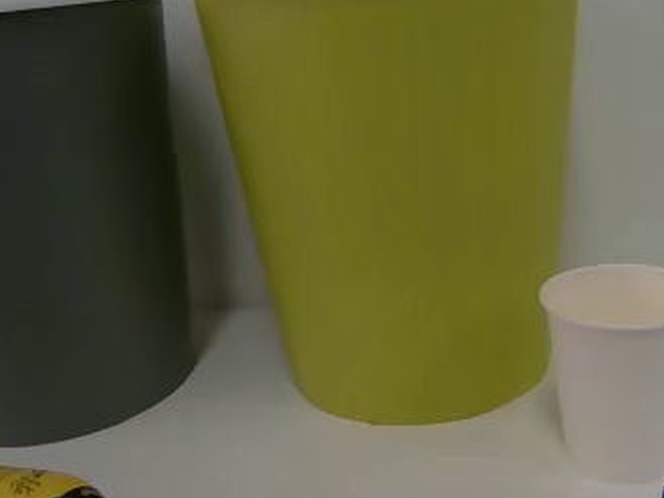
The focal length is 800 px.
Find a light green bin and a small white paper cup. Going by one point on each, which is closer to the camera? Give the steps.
Light green bin: pixel (402, 176), depth ≈ 36.2 cm
Small white paper cup: pixel (624, 359), depth ≈ 32.4 cm
Depths: 32.4 < 36.2
Closer to the camera: small white paper cup
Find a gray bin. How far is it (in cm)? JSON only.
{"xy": [37, 234], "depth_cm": 39.5}
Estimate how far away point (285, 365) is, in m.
0.501
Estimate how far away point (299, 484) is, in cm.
38.0
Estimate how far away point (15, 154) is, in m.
0.376
